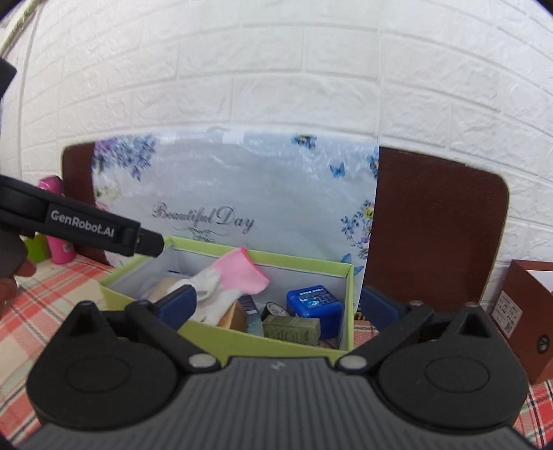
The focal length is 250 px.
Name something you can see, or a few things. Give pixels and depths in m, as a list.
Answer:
- glove [221, 283]: 0.320 m
- blue box [312, 305]: 0.288 m
- olive-green carton [292, 328]: 0.255 m
- green box [300, 264]: 0.338 m

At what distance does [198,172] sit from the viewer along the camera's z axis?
0.345 meters

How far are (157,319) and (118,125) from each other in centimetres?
45.1

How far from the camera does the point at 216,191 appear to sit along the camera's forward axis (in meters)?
0.346

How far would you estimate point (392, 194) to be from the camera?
0.295 metres

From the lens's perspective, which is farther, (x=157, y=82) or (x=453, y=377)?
(x=157, y=82)

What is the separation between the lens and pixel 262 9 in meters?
0.277

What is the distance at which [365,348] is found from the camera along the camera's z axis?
62mm

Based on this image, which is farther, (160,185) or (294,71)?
(160,185)

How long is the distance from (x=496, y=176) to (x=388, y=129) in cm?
17.1

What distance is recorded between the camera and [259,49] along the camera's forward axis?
299 mm

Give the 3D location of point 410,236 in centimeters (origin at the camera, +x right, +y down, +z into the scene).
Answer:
(17.3, 1.6, 30.3)

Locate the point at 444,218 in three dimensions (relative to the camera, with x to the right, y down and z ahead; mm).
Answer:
(219, -6, 286)

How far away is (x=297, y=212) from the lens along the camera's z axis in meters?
0.329

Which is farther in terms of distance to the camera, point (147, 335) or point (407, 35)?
point (407, 35)

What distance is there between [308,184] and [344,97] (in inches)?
4.94

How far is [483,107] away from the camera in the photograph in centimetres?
24.6

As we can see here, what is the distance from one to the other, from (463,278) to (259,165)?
0.333 m
